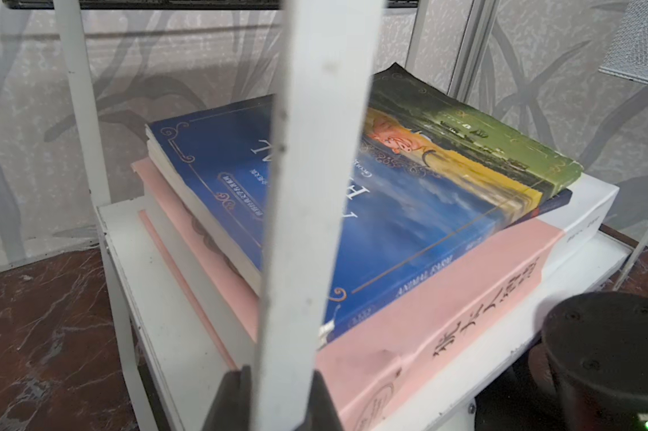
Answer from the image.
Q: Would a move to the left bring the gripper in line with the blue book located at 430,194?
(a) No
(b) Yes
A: a
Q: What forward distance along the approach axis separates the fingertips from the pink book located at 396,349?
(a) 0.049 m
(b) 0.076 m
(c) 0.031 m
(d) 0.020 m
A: c
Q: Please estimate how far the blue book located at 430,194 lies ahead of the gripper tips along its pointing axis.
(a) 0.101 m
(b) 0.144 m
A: a
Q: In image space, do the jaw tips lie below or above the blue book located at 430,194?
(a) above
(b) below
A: b
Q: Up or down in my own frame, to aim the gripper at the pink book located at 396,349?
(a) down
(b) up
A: a
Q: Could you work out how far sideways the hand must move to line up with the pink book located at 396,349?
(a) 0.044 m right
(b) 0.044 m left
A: a
